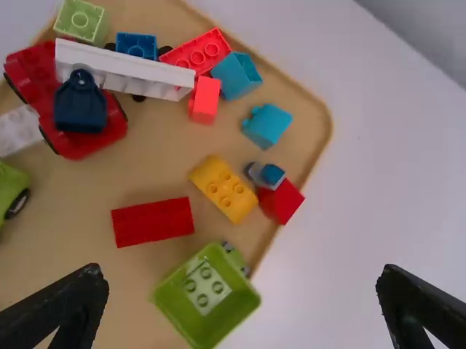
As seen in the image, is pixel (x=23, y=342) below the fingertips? yes
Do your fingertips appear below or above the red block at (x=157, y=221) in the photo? below
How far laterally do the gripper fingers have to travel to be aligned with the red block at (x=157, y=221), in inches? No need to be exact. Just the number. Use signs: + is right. -3
